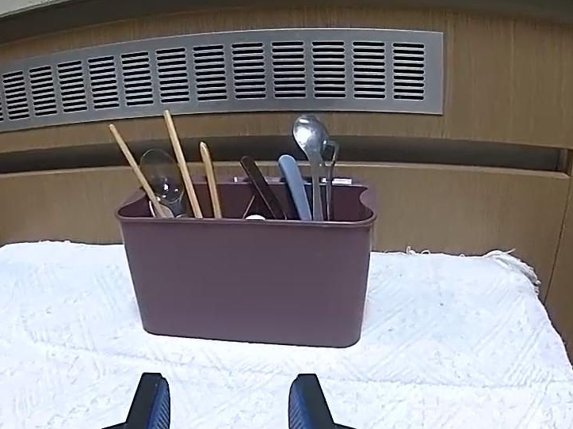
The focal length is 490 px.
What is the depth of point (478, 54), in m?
0.381
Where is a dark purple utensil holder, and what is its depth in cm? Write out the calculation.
Pixel: (232, 277)
Edge pixels: (127, 261), (367, 266)
Size in pixels = √((367 − 127)² + (266 − 261)²) = 240 px
Actual size ≈ 17.7 cm
Depth = focal length × actual size ÷ size in pixels = 490 × 17.7 ÷ 240 = 36.1 cm
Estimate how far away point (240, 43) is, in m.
0.425
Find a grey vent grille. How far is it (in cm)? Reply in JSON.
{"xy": [263, 70], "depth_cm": 43.3}
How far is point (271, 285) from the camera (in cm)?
34.8
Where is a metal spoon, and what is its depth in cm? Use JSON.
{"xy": [307, 130], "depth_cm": 37.4}
